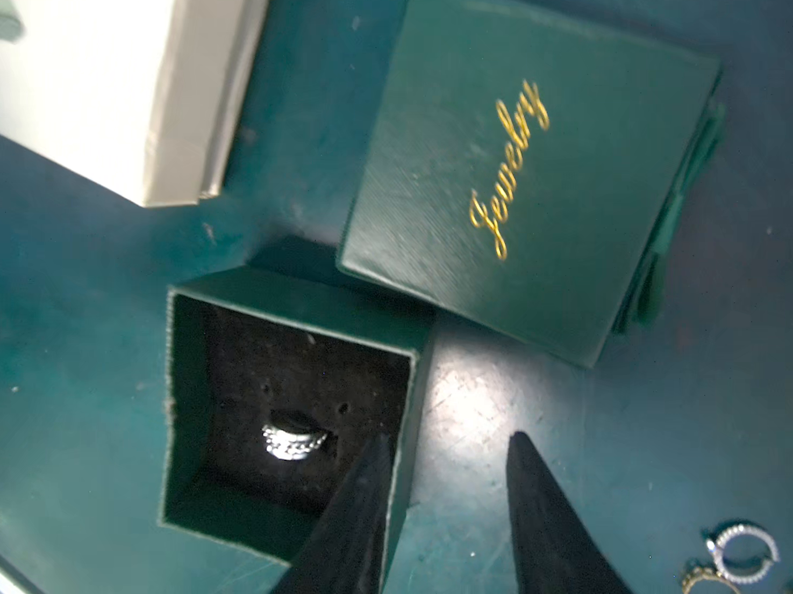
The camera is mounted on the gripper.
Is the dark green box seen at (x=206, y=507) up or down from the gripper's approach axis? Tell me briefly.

Move the gripper down.

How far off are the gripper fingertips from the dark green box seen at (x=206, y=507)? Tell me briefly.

10.0 centimetres, roughly.

